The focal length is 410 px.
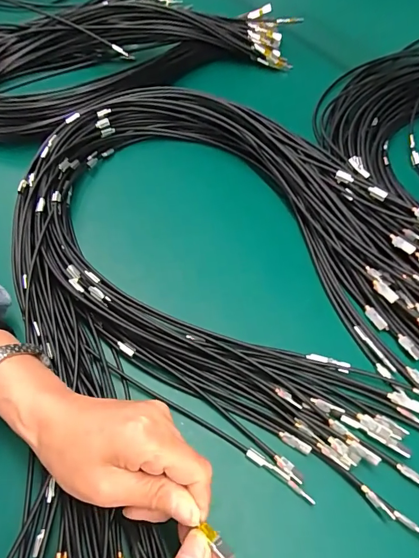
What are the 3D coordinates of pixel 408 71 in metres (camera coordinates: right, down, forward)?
(0.250, -0.265, 0.570)

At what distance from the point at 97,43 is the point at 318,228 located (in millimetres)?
419

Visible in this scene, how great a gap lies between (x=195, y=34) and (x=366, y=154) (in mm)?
299

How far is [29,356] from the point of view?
27.9 cm

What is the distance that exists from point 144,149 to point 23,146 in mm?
147

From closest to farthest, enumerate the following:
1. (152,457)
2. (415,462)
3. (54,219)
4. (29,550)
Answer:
(152,457) < (29,550) < (415,462) < (54,219)

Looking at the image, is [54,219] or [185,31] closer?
[54,219]

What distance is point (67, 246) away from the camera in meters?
0.373

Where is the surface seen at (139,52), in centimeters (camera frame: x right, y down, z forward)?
(-10.4, -32.5, 58.9)

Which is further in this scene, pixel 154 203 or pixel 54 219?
pixel 154 203

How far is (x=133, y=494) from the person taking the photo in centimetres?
21.6

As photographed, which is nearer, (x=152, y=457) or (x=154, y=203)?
(x=152, y=457)

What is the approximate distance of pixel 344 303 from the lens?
0.395 meters

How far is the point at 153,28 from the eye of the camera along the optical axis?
0.571 meters

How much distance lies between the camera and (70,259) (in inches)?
14.27

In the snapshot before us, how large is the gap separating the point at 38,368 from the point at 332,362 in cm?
23.3

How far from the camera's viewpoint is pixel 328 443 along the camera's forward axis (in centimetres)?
30.9

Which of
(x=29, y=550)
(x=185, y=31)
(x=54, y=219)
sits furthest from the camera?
(x=185, y=31)

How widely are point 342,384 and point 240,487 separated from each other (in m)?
0.116

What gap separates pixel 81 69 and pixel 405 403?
1.939 ft

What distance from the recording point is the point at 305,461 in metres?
0.305

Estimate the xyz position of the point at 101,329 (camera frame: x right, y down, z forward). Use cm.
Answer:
(-9.5, 4.5, 34.5)

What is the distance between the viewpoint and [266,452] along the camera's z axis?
0.306m
